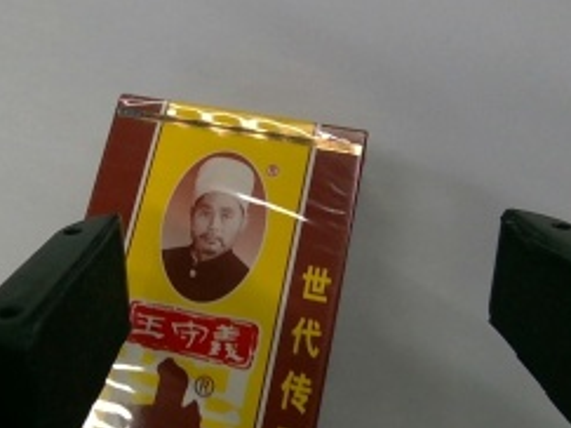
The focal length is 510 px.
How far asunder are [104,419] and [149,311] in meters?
0.02

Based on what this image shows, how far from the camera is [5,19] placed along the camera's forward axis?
15.5 cm

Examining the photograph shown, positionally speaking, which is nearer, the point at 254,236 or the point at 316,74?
the point at 254,236

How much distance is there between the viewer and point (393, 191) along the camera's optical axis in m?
0.14

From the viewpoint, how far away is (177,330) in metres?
0.10

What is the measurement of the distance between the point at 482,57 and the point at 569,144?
0.110ft

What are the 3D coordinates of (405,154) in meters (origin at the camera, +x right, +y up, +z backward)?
(0.033, 0.016, -0.141)

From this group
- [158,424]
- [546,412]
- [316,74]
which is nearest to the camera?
[158,424]

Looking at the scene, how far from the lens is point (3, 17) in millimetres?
156

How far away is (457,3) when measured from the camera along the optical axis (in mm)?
150

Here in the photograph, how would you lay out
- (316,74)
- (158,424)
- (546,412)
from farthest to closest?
(316,74) > (546,412) > (158,424)

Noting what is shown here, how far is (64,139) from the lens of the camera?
146 mm

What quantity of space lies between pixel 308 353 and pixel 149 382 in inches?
1.29

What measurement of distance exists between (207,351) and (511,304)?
57 millimetres

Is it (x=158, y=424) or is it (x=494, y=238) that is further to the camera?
(x=494, y=238)

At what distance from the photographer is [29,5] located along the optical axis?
0.512ft

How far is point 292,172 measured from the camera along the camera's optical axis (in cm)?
11.0

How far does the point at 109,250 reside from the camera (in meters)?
0.08

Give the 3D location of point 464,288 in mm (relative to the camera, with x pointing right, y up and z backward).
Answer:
(46, -19, -133)

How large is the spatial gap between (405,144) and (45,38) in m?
0.11

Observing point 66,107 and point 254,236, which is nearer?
point 254,236

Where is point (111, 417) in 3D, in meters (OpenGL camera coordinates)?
(-0.035, -0.041, -0.102)

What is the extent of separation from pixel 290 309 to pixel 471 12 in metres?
0.10
